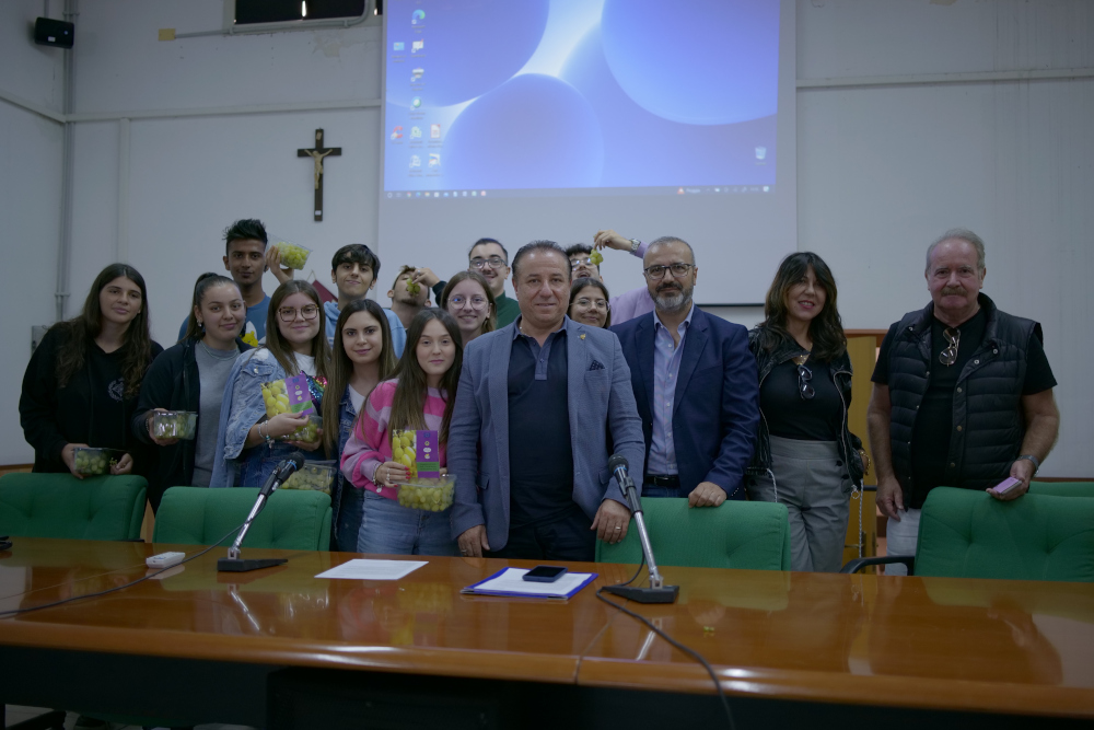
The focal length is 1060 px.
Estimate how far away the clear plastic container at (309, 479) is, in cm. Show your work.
Edge pixels: (281, 485), (331, 492)
True span ≈ 16.2 cm
Span in pixels = √((331 - 281)² + (492 - 485)²) = 50 px
Distance from the camera = focal length · true span / span in pixels = 1060 · 16.2 / 50 = 343.4 cm
